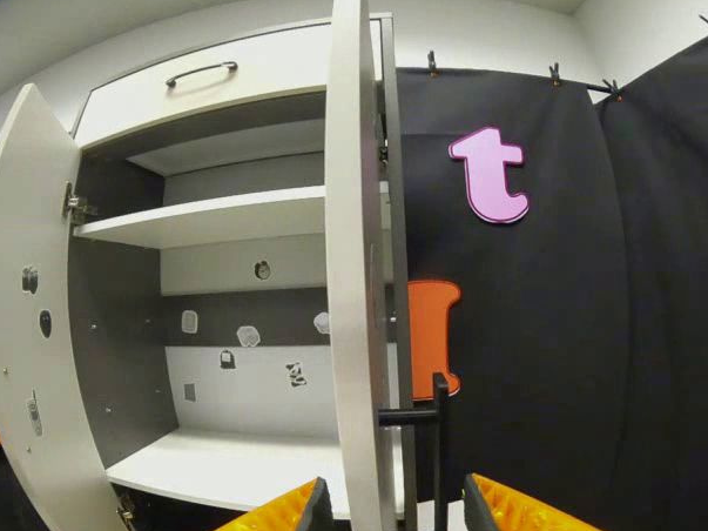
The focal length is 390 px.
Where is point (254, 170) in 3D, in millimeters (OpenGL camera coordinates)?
(-217, 234, -775)

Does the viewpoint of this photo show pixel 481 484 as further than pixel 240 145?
No

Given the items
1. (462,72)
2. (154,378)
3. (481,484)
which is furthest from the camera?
(462,72)

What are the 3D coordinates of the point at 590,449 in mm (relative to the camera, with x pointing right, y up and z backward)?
(636, -552, -759)

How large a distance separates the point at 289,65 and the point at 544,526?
59.4 cm

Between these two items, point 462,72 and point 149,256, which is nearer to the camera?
point 149,256

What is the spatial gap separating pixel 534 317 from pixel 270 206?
71.7 cm

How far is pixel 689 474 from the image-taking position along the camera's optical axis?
1.566 feet

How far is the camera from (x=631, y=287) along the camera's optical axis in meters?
0.835

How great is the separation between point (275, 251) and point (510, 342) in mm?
608

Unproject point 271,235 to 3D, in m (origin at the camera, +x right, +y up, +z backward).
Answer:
(-0.152, 0.065, -0.686)

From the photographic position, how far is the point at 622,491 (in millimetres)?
678

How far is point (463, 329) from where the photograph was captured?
2.886 feet

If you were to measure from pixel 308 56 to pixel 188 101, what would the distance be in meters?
0.188

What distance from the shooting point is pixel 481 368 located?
0.858 meters

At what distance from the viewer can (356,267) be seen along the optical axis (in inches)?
6.20

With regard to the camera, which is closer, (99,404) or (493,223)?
(99,404)

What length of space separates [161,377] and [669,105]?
1470mm

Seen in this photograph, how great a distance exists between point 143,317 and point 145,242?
0.183 meters

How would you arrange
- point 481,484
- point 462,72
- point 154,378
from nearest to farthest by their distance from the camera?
point 481,484
point 154,378
point 462,72

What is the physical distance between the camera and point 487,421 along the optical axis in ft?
2.731

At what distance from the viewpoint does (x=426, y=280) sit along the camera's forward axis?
2.984ft

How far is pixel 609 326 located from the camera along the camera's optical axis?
0.813 meters
